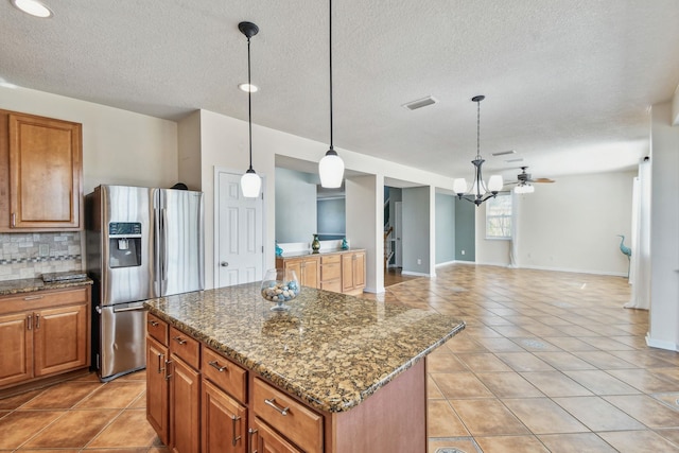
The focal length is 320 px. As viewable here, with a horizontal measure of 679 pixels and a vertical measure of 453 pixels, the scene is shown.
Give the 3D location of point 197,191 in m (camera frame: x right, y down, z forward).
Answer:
(-1.52, -0.37, 3.38)

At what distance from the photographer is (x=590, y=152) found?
18.2 feet

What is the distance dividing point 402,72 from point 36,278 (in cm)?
371

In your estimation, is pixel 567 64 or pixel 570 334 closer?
pixel 567 64

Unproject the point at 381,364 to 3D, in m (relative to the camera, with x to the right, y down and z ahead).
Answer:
(0.15, 0.49, 1.12)

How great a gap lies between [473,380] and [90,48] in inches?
155

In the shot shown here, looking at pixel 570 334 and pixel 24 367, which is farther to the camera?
pixel 570 334

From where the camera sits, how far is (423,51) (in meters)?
2.27

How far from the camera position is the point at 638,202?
516 centimetres

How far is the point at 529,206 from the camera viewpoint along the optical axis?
897 centimetres

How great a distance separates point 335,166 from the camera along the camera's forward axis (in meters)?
1.58

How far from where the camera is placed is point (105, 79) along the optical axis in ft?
8.73

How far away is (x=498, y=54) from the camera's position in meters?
2.31

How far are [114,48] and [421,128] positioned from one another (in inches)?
129

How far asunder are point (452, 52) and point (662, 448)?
113 inches

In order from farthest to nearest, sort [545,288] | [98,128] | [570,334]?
[545,288]
[570,334]
[98,128]

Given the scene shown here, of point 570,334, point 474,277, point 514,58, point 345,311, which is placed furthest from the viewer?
point 474,277

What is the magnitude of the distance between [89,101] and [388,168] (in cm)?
469

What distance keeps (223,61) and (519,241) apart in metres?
9.26

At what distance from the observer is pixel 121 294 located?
281 centimetres

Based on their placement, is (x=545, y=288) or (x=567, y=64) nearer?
(x=567, y=64)

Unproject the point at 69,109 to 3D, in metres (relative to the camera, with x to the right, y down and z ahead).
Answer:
(-2.62, -1.13, 3.06)

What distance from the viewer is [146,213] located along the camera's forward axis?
2.91 metres
